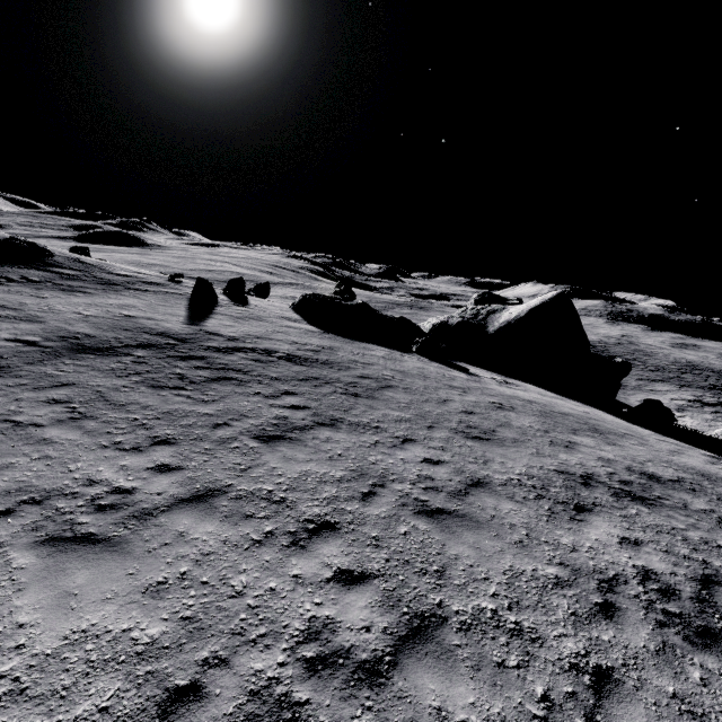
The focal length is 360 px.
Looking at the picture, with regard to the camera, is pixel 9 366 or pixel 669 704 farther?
pixel 9 366

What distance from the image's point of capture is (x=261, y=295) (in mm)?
39594

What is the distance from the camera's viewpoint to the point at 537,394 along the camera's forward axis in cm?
1783

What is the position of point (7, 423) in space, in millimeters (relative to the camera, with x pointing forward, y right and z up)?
(7539, -7386, -1308)

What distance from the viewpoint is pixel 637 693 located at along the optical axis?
4336 millimetres

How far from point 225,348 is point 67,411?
6.71 m

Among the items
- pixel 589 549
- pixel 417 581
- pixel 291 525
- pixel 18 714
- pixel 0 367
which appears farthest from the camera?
pixel 0 367

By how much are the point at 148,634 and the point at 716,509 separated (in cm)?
1240

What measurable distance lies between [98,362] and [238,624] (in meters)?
10.1

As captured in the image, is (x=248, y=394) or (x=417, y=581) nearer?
(x=417, y=581)

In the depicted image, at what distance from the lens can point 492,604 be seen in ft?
17.1

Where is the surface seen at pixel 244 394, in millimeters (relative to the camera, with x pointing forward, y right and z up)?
(10805, -3495, -996)

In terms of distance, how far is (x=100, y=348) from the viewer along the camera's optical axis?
1246 centimetres

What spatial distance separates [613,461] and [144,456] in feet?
40.5

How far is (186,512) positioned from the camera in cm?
596

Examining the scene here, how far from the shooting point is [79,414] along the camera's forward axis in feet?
27.2

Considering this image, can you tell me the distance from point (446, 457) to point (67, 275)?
25062mm

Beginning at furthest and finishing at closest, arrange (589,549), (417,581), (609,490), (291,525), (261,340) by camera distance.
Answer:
(261,340) → (609,490) → (589,549) → (291,525) → (417,581)

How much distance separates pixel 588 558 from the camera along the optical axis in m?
6.43

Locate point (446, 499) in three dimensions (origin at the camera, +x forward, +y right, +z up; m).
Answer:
(7.45, 1.76, -2.85)

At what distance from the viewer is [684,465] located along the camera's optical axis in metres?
12.0

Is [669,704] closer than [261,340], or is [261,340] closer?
[669,704]

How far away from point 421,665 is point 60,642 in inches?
157
